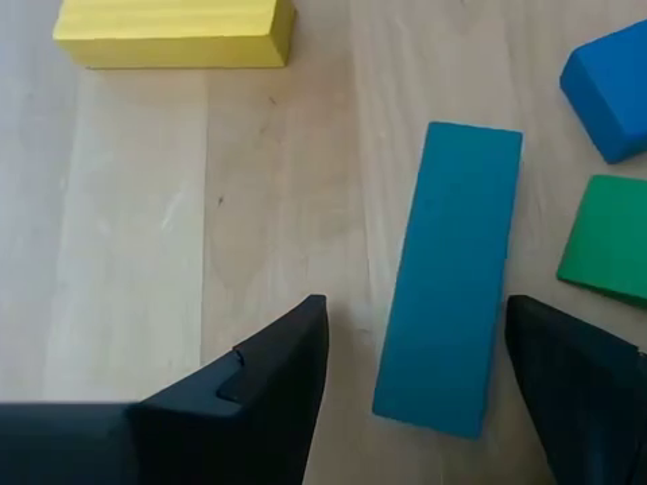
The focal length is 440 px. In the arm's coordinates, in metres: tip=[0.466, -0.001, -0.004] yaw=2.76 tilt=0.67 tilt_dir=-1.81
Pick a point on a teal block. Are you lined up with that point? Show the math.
Teal block: at (449, 275)
Going straight down, the gripper lands at: (418, 322)
Offset right in the picture ≈ 0.008 m
Offset up in the picture ≈ 0.007 m
Picture right, in the arm's axes = (cos(yaw), sin(yaw)) = (cos(2.76), sin(2.76)) = (-0.928, 0.372)
Picture up, in the arm's axes = (-sin(yaw), cos(yaw)) = (-0.372, -0.928)
Move = offset right * picture right + offset up * picture up = 0.008 * (-0.928, 0.372) + 0.007 * (-0.372, -0.928) = (-0.010, -0.004) m
Goal = tip + move = (0.466, -0.001) + (-0.010, -0.004) = (0.456, -0.005) m
Length of the move = sqrt((-0.010)^2 + (-0.004)^2) = 0.011 m
Lined up (within 0.02 m)? 0.011 < 0.02, so yes
